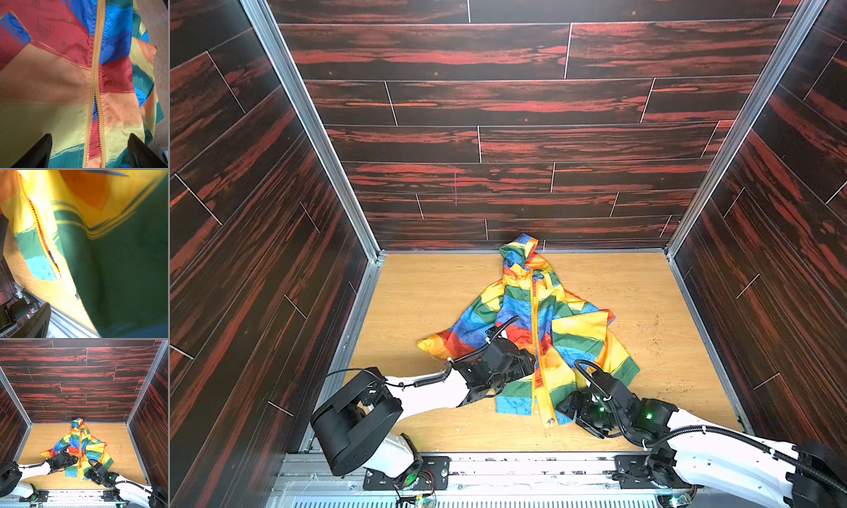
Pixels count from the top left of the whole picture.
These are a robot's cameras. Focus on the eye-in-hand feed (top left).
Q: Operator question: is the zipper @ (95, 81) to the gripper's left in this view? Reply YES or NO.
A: NO
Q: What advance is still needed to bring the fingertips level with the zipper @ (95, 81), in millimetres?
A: 84
